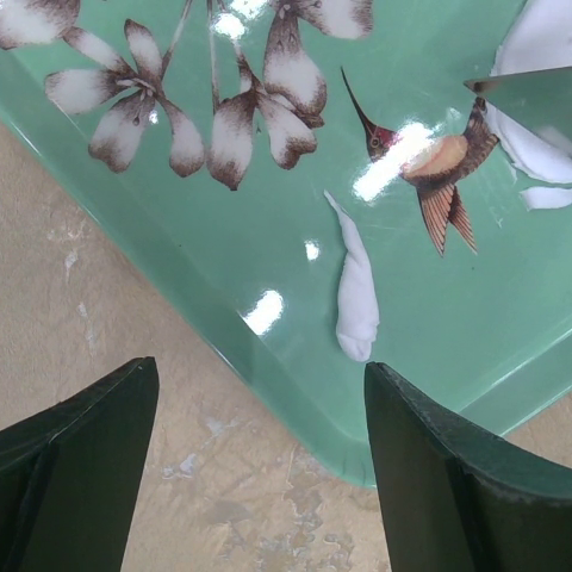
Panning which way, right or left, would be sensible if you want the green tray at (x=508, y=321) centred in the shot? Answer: Right
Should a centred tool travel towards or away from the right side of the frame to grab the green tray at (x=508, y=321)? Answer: Towards
